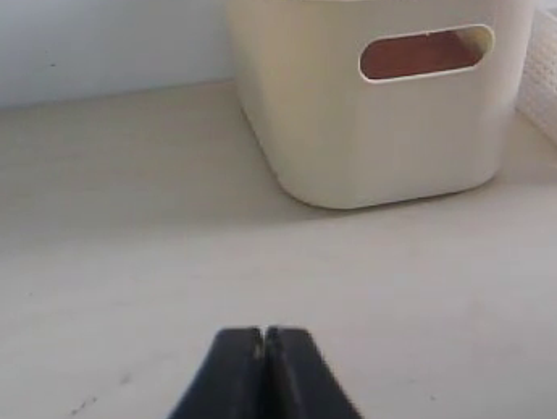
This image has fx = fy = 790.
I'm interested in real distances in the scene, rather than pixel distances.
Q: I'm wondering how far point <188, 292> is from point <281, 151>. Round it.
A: Around 12cm.
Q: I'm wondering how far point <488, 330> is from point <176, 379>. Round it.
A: Around 16cm.
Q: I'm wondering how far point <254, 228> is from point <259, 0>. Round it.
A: Around 14cm.
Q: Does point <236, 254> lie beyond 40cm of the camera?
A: Yes.
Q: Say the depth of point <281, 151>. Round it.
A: Around 51cm.
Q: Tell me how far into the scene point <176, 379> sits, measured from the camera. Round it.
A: Around 39cm.
